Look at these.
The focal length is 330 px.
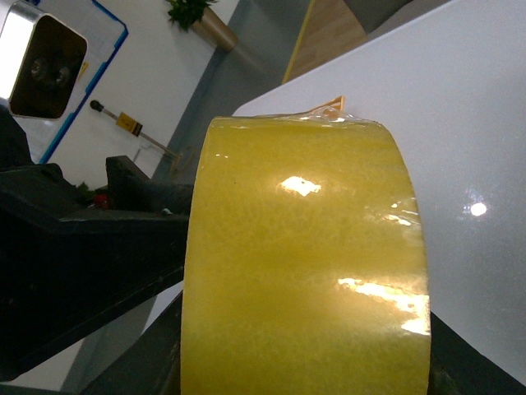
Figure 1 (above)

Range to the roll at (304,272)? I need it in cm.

Looking through the camera, the roll at (304,272) is about 6.4 cm away.

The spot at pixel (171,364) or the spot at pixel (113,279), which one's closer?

Comparing the spot at pixel (113,279) with the spot at pixel (171,364), the nearer to the camera is the spot at pixel (171,364).

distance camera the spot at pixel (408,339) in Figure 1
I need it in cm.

From the lens, the spot at pixel (408,339) in Figure 1 is about 6.1 cm away.

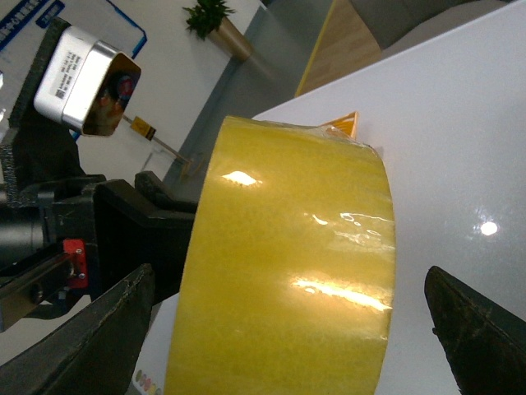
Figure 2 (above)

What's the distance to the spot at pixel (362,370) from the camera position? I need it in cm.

Relative to the camera, the spot at pixel (362,370) sits at a depth of 7.1 cm.

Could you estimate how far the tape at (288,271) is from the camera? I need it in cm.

The tape at (288,271) is at a depth of 7.3 cm.

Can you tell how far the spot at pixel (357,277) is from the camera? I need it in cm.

The spot at pixel (357,277) lies at roughly 7.4 cm from the camera.

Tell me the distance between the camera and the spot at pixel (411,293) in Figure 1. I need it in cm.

The spot at pixel (411,293) in Figure 1 is at a depth of 6.3 cm.

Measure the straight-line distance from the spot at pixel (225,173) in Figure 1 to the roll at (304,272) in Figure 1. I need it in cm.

Measured in 3D, the distance from the spot at pixel (225,173) in Figure 1 to the roll at (304,272) in Figure 1 is 2.6 cm.

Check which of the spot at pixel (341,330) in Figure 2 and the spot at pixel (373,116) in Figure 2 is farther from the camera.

Seen from the camera, of the spot at pixel (341,330) in Figure 2 and the spot at pixel (373,116) in Figure 2 the further one is the spot at pixel (373,116) in Figure 2.

